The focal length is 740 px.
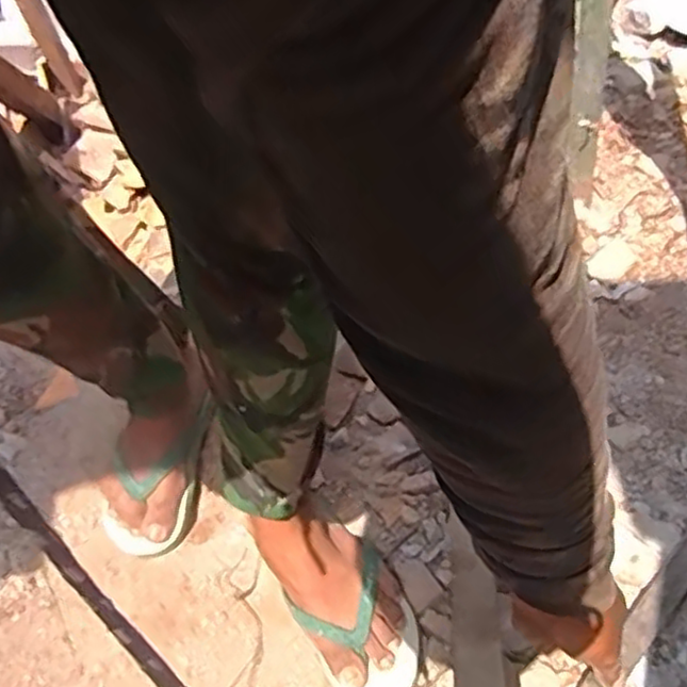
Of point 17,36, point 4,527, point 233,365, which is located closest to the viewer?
point 233,365

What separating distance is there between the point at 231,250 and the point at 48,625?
0.56 metres

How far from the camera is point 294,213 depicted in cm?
26.4

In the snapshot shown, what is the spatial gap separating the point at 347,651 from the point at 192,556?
24.4cm

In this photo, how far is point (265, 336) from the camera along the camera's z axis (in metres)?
0.61

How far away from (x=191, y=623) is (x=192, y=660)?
0.04 m

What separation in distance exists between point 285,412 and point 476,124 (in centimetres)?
49.6

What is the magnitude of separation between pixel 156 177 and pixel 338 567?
44.7 cm

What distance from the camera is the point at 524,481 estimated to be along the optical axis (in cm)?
35.8

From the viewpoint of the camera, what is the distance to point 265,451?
0.72 m

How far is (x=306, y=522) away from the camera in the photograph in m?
0.80

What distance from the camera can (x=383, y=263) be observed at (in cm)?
25.4

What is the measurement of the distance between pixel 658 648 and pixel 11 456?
0.86m

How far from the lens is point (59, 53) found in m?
1.46

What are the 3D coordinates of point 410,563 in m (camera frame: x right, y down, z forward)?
(0.077, 0.255, 0.824)

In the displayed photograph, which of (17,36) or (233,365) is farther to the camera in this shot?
(17,36)

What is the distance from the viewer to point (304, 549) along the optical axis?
0.78 m

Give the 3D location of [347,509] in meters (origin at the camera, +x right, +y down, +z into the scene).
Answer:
(0.006, 0.205, 0.894)

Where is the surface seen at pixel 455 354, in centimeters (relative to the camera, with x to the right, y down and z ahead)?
(4.5, 0.5, 29.3)

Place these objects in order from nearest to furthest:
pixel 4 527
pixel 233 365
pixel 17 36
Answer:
pixel 233 365 < pixel 4 527 < pixel 17 36

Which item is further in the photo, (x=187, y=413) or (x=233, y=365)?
(x=187, y=413)

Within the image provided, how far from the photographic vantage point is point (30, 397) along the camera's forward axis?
1.12 metres
